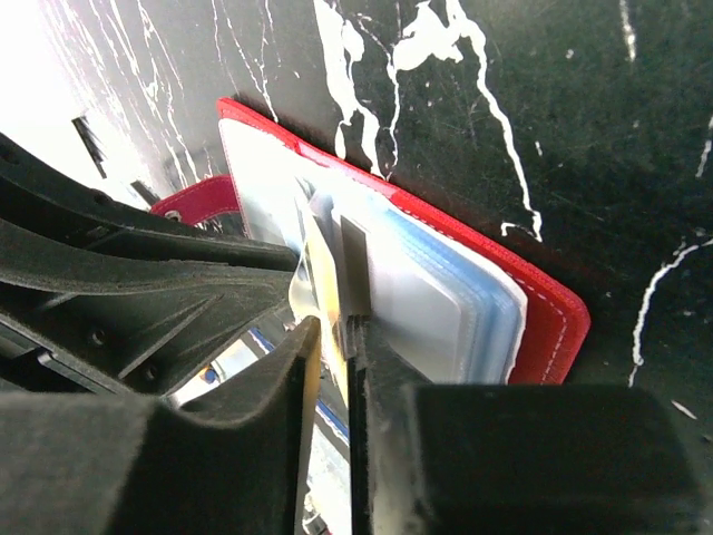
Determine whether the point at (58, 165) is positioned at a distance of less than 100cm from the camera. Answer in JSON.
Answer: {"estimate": true}
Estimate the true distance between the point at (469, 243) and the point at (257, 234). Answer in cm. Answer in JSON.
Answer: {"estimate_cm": 12}
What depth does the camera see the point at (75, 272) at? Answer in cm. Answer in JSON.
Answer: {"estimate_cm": 14}
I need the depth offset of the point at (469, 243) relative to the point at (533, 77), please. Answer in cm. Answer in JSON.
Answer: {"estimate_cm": 3}
